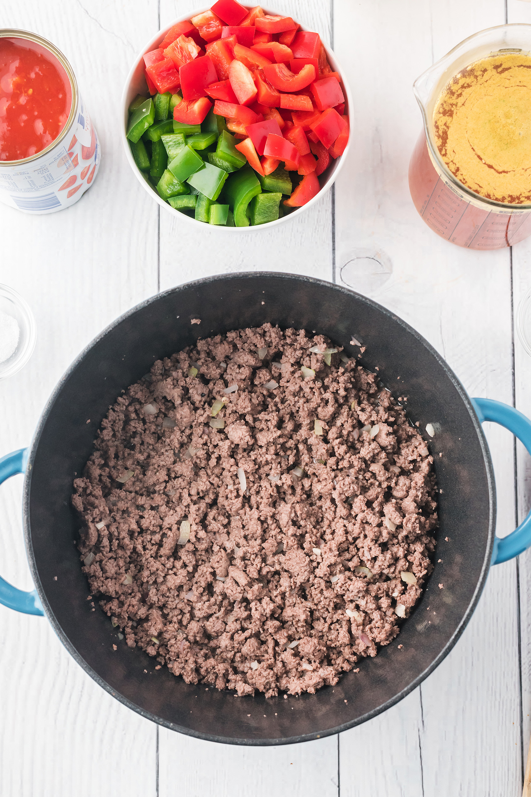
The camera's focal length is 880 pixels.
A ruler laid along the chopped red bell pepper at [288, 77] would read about 0.030 m.
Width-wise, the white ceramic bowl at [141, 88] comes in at 0.144 m.
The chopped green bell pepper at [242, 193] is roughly 0.023 m across.
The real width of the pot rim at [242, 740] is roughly 0.269 m.
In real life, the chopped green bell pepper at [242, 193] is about 0.038 m long.
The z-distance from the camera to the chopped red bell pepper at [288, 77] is 0.536 m.
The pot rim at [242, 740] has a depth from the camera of 0.493 m.
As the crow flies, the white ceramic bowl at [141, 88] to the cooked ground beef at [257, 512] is 0.285 m.
